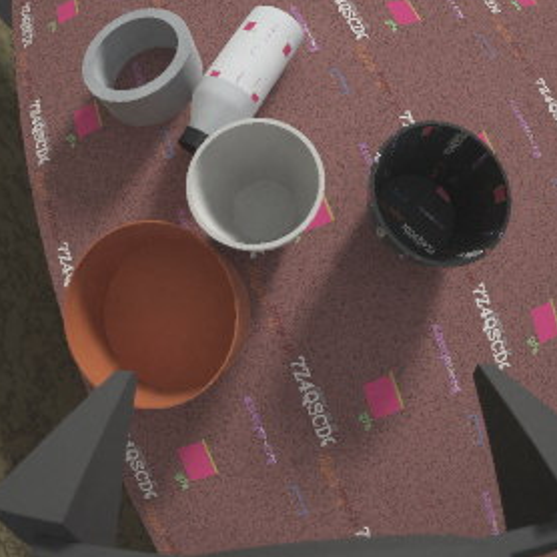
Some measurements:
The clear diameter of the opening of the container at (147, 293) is 121 mm.
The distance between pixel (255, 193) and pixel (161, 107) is 109 mm.
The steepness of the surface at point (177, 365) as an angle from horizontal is 0 degrees.
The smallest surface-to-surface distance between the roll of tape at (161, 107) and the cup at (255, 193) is 81 mm.
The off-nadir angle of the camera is 5 degrees.
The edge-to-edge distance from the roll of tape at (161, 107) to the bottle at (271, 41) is 13 mm.
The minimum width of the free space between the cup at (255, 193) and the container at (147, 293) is 6 mm.
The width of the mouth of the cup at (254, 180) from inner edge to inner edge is 79 mm.
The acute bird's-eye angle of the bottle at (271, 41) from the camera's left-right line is 61 degrees.
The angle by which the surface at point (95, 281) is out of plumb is 0 degrees.
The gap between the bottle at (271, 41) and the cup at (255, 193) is 21 mm.
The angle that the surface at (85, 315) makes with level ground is 90 degrees.
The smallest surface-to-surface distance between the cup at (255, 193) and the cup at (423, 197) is 29 mm.
